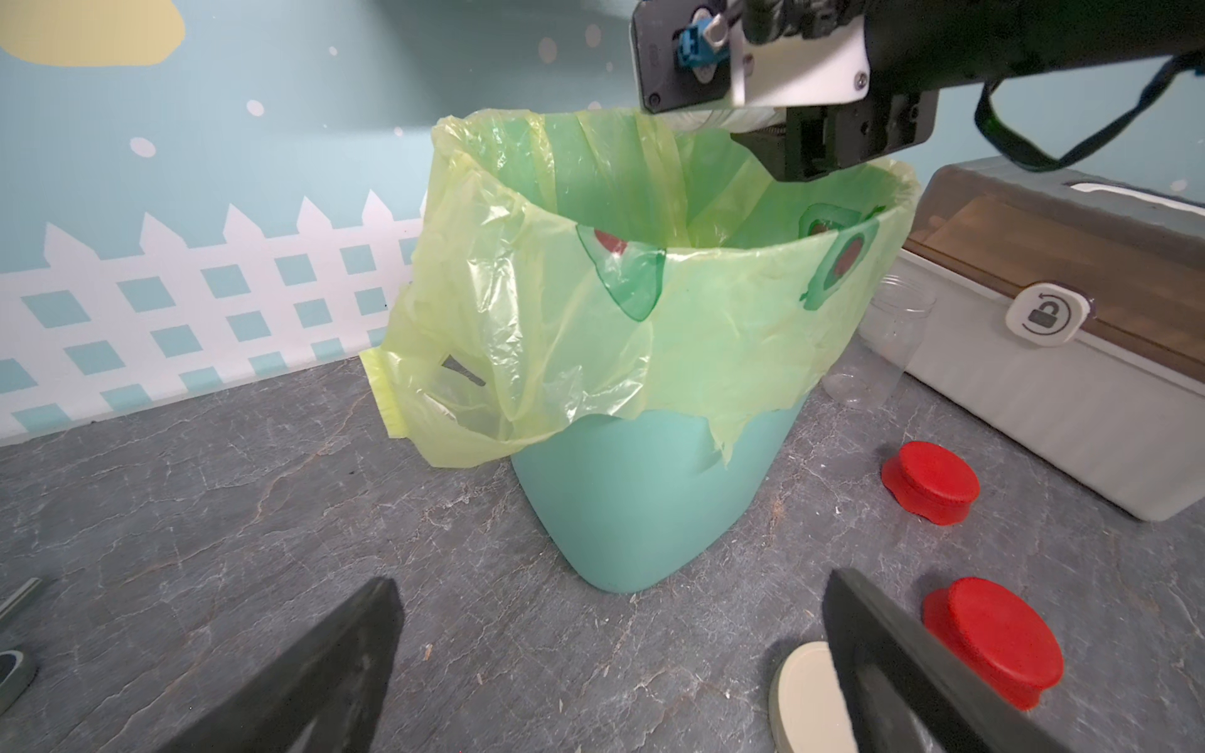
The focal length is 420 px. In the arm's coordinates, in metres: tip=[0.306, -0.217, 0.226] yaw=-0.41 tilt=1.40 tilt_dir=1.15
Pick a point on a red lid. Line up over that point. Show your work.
Red lid: pixel (935, 469)
Spot straight below the gripper: below the picture
Error right in the picture ≈ 0.307 m
Error up in the picture ≈ 0.203 m
Picture right, in the arm's axes = (cos(yaw), sin(yaw)) = (cos(-0.41), sin(-0.41)) = (0.917, -0.399)
Picture up, in the arm's axes = (-sin(yaw), cos(yaw)) = (0.399, 0.917)
Move = error right × picture right + error up × picture up = 0.307 × (0.917, -0.399) + 0.203 × (0.399, 0.917) = (0.363, 0.064) m
Goal = tip + move = (0.306, -0.217) + (0.363, 0.064) = (0.669, -0.153) m
Distance to move = √(0.363² + 0.064²) = 0.369 m
Lined up to begin with (within 0.02 m)? 0.369 ≥ 0.02, so no
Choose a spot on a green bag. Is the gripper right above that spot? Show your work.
Green bag: pixel (629, 278)
Spot straight below the gripper: below the picture
Error right in the picture ≈ 0.004 m
Error up in the picture ≈ 0.074 m
Picture right, in the arm's axes = (cos(yaw), sin(yaw)) = (cos(-0.41), sin(-0.41)) = (0.917, -0.399)
Picture up, in the arm's axes = (-sin(yaw), cos(yaw)) = (0.399, 0.917)
Move = error right × picture right + error up × picture up = 0.004 × (0.917, -0.399) + 0.074 × (0.399, 0.917) = (0.033, 0.066) m
Goal = tip + move = (0.306, -0.217) + (0.033, 0.066) = (0.339, -0.151) m
Distance to move = √(0.033² + 0.066²) = 0.074 m
Lined up (within 0.02 m)? 0.074 ≥ 0.02, so no
